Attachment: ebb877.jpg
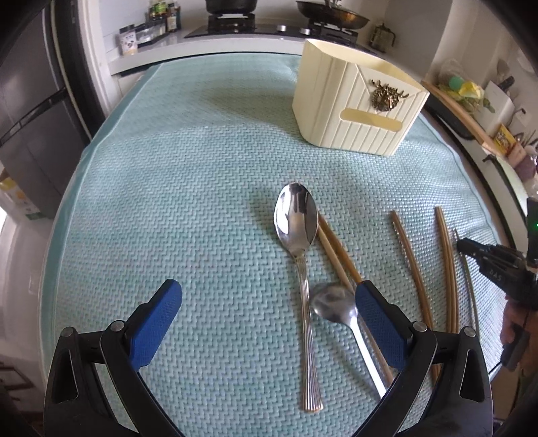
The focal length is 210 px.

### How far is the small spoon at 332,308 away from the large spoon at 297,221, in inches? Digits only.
3.2

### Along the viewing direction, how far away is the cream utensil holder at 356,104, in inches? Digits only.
7.6

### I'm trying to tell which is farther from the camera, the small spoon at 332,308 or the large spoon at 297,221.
large spoon

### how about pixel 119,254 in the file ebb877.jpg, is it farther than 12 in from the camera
No.

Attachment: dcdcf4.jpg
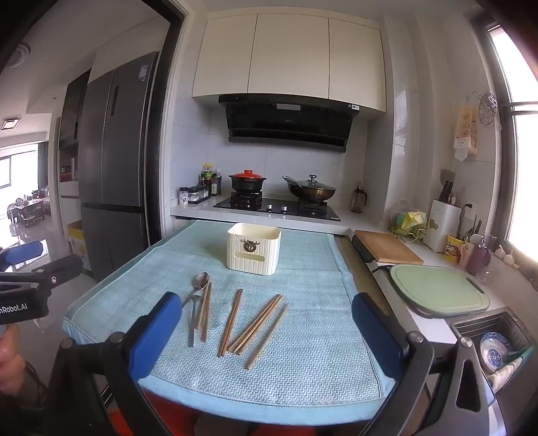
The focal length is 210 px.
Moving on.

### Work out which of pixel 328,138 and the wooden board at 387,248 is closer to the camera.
wooden board at 387,248

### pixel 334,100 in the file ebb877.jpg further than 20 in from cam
No.

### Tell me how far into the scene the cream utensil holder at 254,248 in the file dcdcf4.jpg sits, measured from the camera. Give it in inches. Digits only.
24.4

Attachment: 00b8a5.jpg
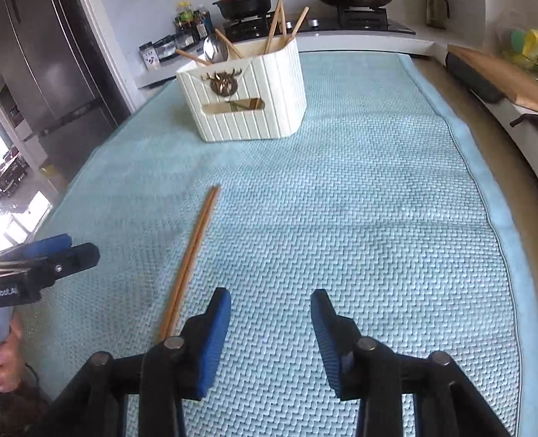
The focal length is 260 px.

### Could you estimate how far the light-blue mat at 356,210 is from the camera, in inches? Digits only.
9.6

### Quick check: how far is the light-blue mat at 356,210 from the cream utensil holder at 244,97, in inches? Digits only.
7.9

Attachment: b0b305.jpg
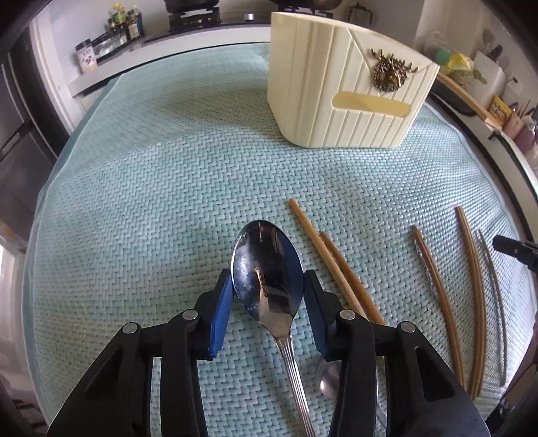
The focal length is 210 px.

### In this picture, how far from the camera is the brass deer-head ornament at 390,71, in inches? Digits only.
4.5

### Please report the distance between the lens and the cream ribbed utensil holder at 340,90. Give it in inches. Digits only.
5.4

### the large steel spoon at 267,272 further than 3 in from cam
Yes.

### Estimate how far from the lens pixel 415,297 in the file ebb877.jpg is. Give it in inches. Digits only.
6.3

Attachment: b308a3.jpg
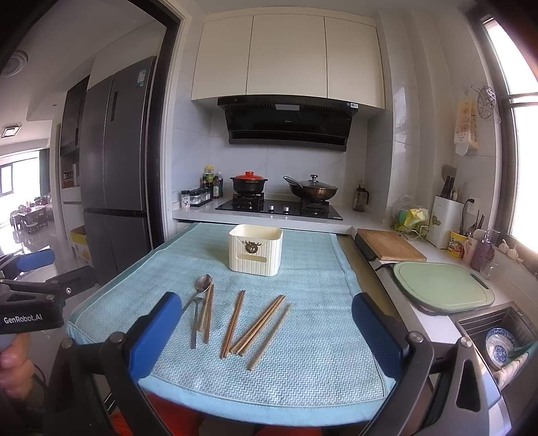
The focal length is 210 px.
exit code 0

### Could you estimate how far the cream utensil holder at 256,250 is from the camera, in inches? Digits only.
24.4

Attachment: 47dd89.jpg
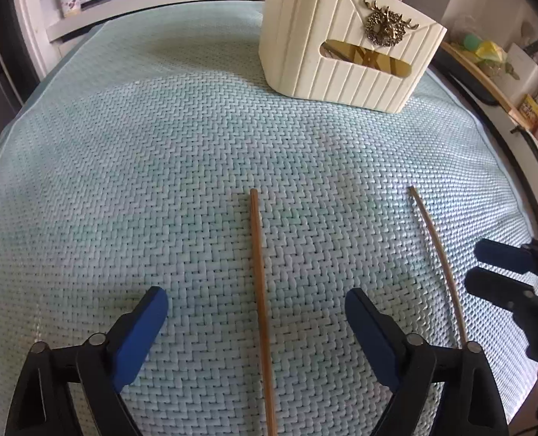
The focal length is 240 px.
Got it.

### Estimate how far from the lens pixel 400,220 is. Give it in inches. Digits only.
6.0

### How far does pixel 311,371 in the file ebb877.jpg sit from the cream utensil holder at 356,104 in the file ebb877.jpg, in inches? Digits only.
10.6

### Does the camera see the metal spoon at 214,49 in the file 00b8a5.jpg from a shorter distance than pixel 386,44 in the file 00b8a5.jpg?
Yes.

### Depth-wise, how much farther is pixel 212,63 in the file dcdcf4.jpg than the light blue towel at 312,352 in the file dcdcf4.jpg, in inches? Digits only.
25.0

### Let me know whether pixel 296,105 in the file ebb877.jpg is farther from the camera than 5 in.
Yes.

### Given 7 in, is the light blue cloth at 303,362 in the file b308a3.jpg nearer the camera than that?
No.

